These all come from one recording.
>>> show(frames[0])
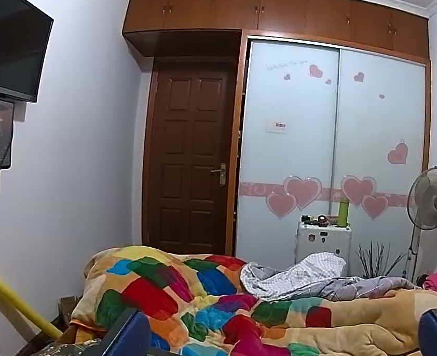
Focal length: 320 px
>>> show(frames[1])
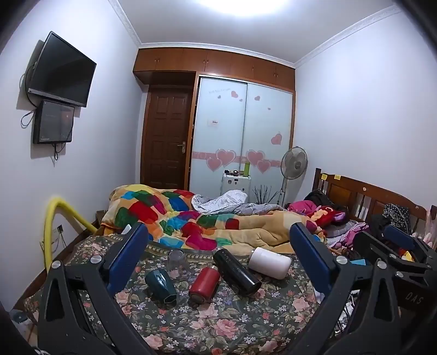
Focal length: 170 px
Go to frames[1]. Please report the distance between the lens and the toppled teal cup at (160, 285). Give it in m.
0.35 metres
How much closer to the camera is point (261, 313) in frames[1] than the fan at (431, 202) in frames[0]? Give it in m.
1.35 metres
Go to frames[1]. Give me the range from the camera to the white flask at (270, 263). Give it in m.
0.46 metres
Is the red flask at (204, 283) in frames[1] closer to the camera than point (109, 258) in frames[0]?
yes
